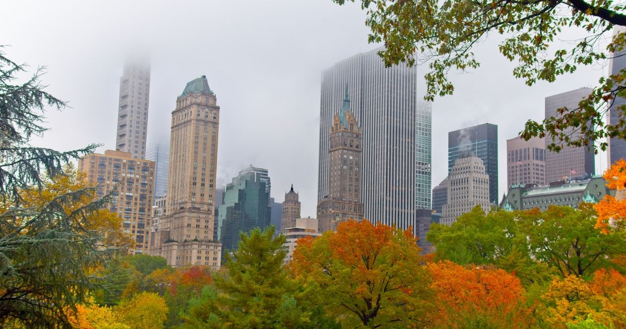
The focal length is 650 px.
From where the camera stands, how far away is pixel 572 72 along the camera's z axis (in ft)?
50.0

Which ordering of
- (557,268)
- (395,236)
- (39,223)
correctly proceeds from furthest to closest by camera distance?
(557,268), (395,236), (39,223)

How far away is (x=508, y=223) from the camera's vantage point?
69938mm

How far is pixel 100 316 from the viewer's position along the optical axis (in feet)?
155

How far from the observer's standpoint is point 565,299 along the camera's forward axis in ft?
137

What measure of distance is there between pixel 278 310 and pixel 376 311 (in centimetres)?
930

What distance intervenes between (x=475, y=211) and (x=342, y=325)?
34.5m

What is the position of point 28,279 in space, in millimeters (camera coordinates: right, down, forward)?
(-8615, 3479, 19578)

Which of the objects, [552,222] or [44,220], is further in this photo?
[552,222]

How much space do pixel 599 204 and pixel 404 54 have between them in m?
18.7

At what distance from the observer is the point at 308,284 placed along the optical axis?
41.9 m

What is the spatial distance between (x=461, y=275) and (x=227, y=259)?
18978mm

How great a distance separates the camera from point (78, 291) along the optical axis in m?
21.8

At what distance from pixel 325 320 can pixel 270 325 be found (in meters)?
4.61

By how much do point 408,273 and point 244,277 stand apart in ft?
37.3

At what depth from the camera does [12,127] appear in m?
21.9

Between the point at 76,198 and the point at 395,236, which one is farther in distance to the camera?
the point at 395,236

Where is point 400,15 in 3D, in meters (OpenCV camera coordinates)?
(2.25, -3.82, 16.61)

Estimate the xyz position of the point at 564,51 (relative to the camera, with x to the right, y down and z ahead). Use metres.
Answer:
(5.97, -2.68, 15.39)

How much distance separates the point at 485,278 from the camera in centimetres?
4947

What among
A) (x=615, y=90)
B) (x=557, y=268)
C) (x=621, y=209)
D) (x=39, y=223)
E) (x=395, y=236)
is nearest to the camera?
(x=615, y=90)

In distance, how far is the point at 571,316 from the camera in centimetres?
3847
